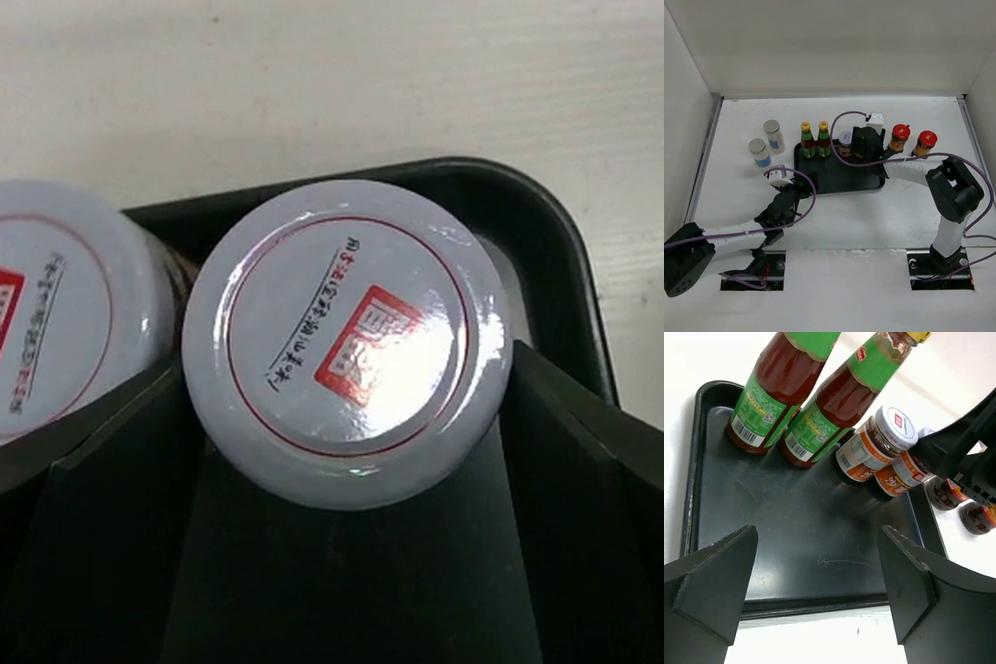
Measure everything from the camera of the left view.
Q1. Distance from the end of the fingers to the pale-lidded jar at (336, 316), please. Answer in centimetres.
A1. Approx. 2.6cm.

